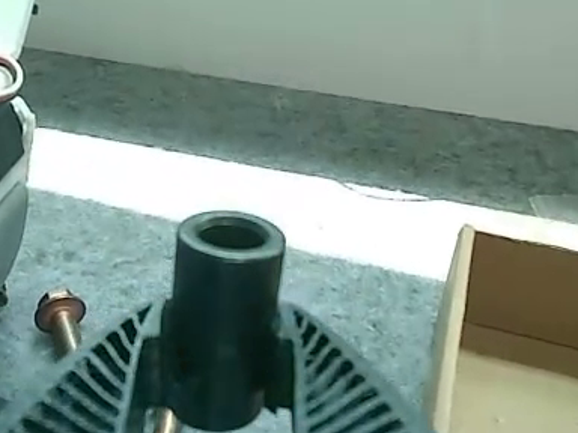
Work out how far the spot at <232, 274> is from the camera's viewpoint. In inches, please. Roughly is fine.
4 inches

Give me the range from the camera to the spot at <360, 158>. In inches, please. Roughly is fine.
16 inches

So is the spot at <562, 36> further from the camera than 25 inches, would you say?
nope

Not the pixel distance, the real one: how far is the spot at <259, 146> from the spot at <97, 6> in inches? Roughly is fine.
7 inches

